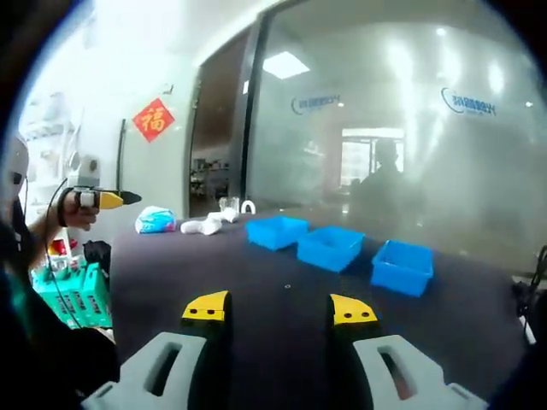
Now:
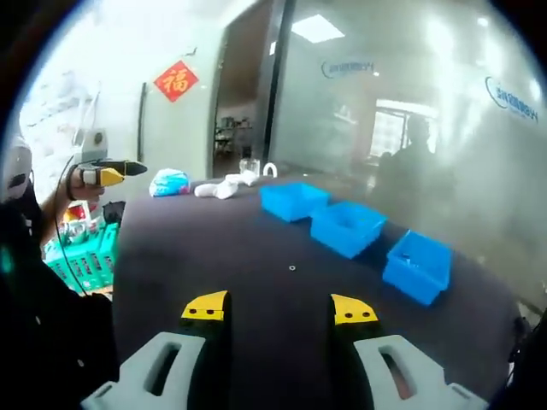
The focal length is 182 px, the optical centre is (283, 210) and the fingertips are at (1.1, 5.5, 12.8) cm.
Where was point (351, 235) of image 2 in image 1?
[335, 252]
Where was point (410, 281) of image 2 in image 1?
[398, 279]
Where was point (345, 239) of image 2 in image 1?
[330, 256]
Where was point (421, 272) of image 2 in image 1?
[407, 269]
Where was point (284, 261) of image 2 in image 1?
[277, 282]
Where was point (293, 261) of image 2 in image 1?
[286, 281]
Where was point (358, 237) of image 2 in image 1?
[342, 252]
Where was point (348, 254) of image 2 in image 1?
[335, 268]
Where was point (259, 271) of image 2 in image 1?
[257, 291]
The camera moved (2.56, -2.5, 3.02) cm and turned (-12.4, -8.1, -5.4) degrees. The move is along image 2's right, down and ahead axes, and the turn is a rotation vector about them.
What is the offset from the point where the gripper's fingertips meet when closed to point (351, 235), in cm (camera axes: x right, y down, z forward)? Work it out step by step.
In image 1: (335, 252)
Lens distortion: small
With the camera's turn undone = (335, 252) rotated by (12.4, 8.1, 5.4) degrees = (360, 219)
Shift in y = 219 - 235 = -16 px
Pixels from centre = 219 - 210 = 9 px
Depth = (focal length * move down - pixels from centre * move ahead) / shift = (182 * (-2.5) - 9 * 3.02) / (-16) = (-455 - 27.18) / (-16) = -482.18 / (-16) = 30.1 cm
Right of the camera ~ 12.0 cm
Down from the camera ~ 4.4 cm
From the fingertips = (right, down, depth) - fingertips = (12.0, 4.4, 30.1) - (1.1, 5.5, 12.8) = (10.9, -1.1, 17.3) cm
Between the fingers? no
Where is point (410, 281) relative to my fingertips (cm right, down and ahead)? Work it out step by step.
In image 1: (398, 279)
Lens distortion: noticeable, but triangulation still works here
With the camera's turn undone = (398, 279) rotated by (12.4, 8.1, 5.4) degrees = (423, 253)
Shift in y = 253 - 281 = -28 px
Pixels from centre = 253 - 210 = 43 px
Depth = (focal length * move down - pixels from centre * move ahead) / shift = (182 * (-2.5) - 43 * 3.02) / (-28) = (-455 - 129.86) / (-28) = -584.86 / (-28) = 20.9 cm
Right of the camera ~ 19.2 cm
Down from the camera ~ 10.7 cm
From the fingertips = (right, down, depth) - fingertips = (19.2, 10.7, 20.9) - (1.1, 5.5, 12.8) = (18.1, 5.2, 8.1) cm
Between the fingers? no
